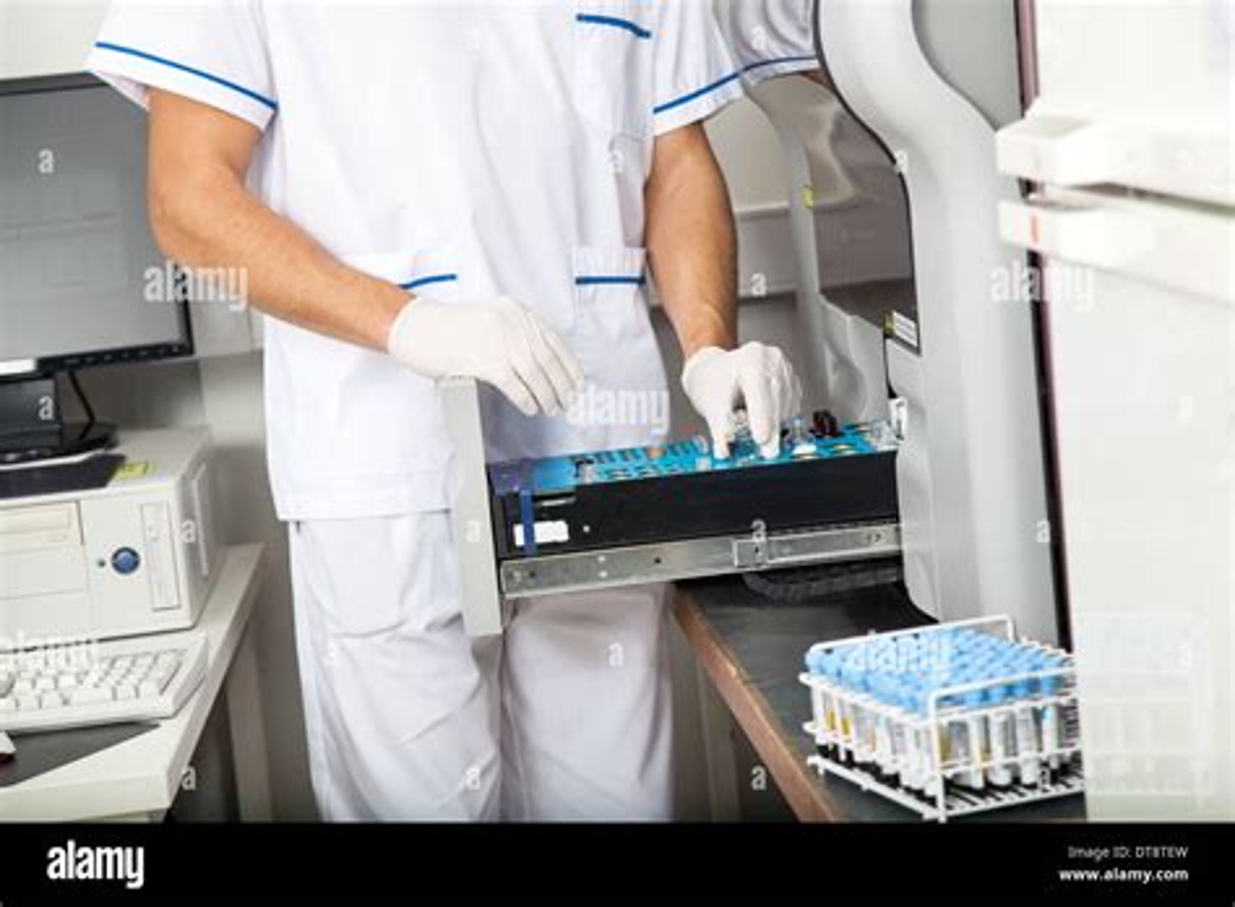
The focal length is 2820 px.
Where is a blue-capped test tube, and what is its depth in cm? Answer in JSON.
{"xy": [1027, 731], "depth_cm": 237.8}
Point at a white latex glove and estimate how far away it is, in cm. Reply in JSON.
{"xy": [491, 350], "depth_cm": 296.0}
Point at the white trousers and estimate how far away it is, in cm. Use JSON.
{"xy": [470, 691], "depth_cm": 316.4}
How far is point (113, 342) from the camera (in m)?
3.764
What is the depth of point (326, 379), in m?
3.156
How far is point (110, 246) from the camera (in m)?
3.747
